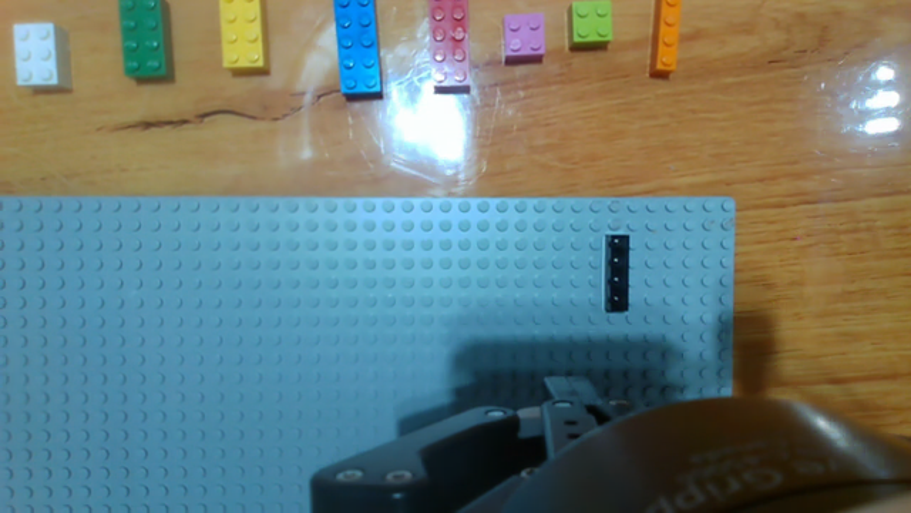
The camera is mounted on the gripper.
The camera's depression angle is 87 degrees.
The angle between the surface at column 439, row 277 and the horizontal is 1 degree.
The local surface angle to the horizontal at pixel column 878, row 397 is 0 degrees.
